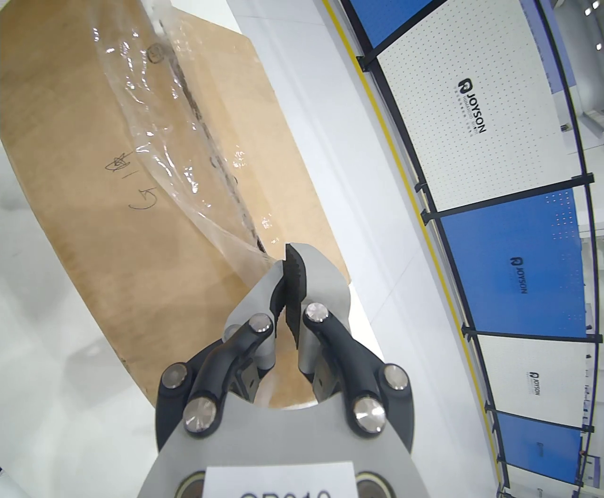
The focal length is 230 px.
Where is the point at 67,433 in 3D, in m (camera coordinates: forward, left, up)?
(0.236, 0.259, -0.206)

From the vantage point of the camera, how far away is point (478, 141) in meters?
1.629

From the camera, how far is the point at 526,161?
4.907 feet

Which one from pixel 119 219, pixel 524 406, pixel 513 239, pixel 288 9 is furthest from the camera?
pixel 524 406

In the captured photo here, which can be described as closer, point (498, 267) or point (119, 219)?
point (119, 219)

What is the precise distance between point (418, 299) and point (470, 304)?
880 mm

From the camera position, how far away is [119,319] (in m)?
0.148

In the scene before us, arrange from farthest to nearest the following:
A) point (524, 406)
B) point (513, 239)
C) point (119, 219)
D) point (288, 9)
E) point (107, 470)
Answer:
point (524, 406) > point (513, 239) > point (288, 9) > point (107, 470) > point (119, 219)

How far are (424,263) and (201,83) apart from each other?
2.290m

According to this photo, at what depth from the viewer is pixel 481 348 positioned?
245.6cm

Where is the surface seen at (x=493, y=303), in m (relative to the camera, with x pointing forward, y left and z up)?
(2.160, -1.948, -0.521)

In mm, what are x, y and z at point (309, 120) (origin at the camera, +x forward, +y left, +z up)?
(1330, -78, 772)

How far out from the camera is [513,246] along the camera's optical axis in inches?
71.96

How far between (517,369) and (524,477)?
2.251 meters

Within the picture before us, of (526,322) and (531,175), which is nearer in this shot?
(531,175)

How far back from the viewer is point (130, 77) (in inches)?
5.49

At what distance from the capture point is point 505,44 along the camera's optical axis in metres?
1.242

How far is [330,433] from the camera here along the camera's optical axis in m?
0.062

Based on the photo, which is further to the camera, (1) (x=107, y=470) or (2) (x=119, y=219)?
(1) (x=107, y=470)

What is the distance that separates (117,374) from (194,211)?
261 mm

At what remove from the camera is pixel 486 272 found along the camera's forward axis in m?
2.078

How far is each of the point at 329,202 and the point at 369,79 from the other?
51.10 inches

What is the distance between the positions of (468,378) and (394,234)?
6.648 ft
